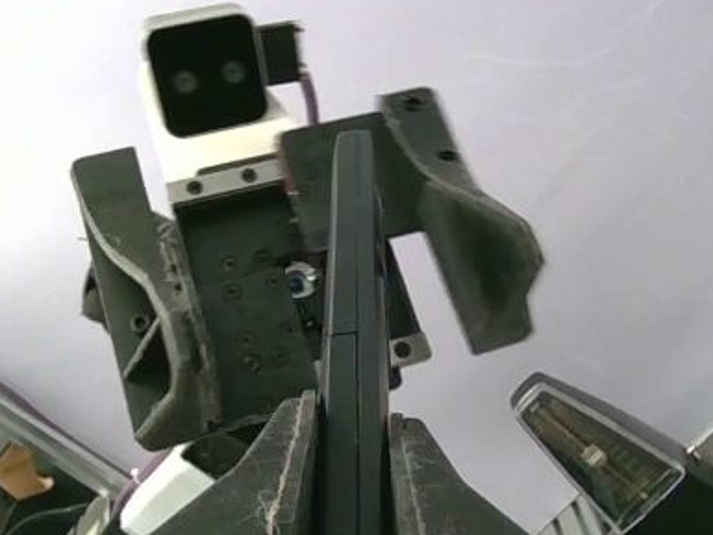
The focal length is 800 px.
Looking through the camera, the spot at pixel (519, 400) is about 27 in away.
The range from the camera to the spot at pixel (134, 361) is 10 in.
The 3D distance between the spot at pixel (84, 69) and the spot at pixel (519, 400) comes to 19 in.
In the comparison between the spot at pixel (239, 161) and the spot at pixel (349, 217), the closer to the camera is the spot at pixel (349, 217).
